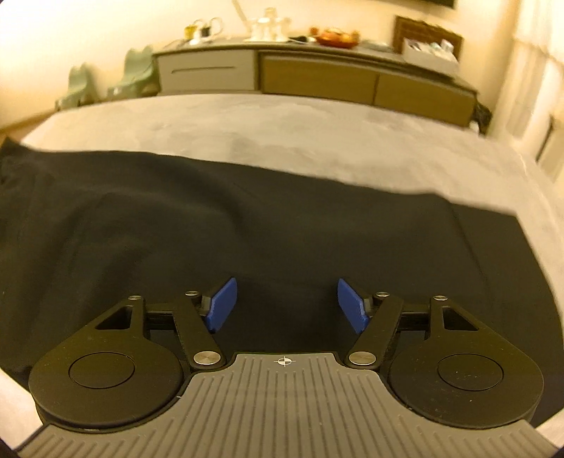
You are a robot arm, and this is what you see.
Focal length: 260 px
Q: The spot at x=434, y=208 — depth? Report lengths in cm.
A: About 24.9 cm
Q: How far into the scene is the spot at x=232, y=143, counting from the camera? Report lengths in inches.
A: About 13.5 in
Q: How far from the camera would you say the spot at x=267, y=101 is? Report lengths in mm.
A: About 452 mm
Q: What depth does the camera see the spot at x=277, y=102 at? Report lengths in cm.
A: About 45.0 cm
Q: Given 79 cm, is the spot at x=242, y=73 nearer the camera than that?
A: Nope
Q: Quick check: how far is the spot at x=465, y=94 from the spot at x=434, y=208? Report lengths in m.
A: About 1.265 m
